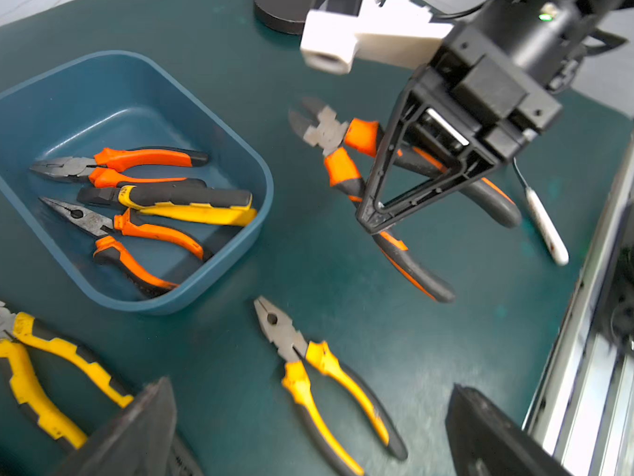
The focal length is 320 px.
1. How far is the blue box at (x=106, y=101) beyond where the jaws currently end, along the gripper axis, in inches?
11.8
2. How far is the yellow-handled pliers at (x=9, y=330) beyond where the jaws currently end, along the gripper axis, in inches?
4.7
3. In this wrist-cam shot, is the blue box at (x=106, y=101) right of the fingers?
No.
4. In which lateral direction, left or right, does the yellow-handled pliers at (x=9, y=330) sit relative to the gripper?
left
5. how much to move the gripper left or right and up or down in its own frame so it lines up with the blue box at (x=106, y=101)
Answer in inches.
8.8 left / 1.8 up
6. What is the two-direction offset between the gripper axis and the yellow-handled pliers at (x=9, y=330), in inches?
9.1 left / 3.4 down
